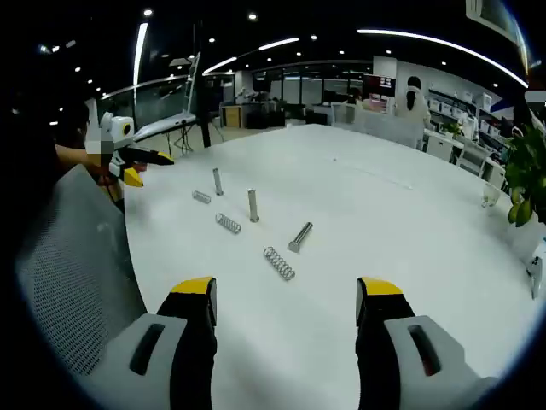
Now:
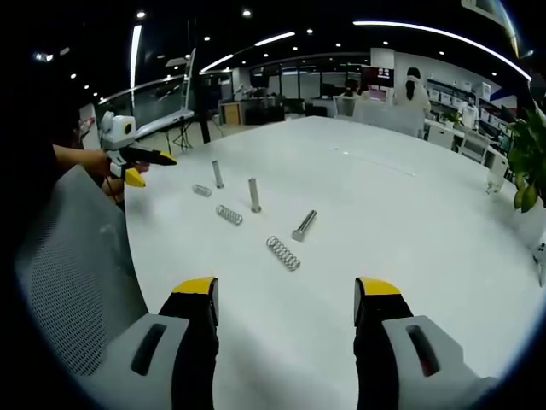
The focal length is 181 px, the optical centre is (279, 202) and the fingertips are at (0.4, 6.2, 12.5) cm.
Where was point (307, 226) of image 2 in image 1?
[303, 238]
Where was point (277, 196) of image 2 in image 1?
[275, 204]
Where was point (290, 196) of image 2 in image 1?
[288, 204]
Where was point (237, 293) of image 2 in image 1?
[235, 301]
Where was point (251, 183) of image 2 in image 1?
[250, 194]
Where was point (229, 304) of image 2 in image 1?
[228, 313]
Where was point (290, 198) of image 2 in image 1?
[288, 206]
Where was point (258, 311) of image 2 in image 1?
[254, 319]
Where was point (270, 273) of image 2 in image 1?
[267, 283]
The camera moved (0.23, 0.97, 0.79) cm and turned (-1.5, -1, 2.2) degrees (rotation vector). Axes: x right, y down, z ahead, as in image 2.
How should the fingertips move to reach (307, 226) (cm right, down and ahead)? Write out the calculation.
Same point in image 1: (303, 238)
Lens distortion: small
Corrected for the turn = (303, 238) rotated by (1.5, 1, -2.2) degrees = (307, 232)
Disparity in y = 232 − 226 = 6 px, too small to triangulate
Depth by eye ≈ 25.8 cm
Right of the camera = (x − centre x) × depth ÷ focal length = (307 − 279) × 25.8 ÷ 181 = 4.0 cm
Down from the camera = (y − centre y) × depth ÷ focal length = (226 − 202) × 25.8 ÷ 181 = 3.4 cm
Offset = (right, down, depth) − fingertips = (4.0, 3.4, 25.8) − (0.4, 6.2, 12.5) = (3.6, -2.8, 13.3) cm
Between the fingers? no
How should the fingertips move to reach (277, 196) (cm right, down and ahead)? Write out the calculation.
Same point in image 1: (275, 204)
Lens distortion: small
Corrected for the turn = (275, 204) rotated by (1.5, 1, -2.2) degrees = (278, 199)
Disparity in y = 199 − 196 = 3 px, too small to triangulate
Depth by eye ≈ 33.5 cm
Right of the camera = (x − centre x) × depth ÷ focal length = (277 − 279) × 33.5 ÷ 181 = -0.4 cm
Down from the camera = (y − centre y) × depth ÷ focal length = (196 − 202) × 33.5 ÷ 181 = -1.1 cm
Offset = (right, down, depth) − fingertips = (-0.4, -1.1, 33.5) − (0.4, 6.2, 12.5) = (-0.8, -7.3, 21.0) cm
Between the fingers? no
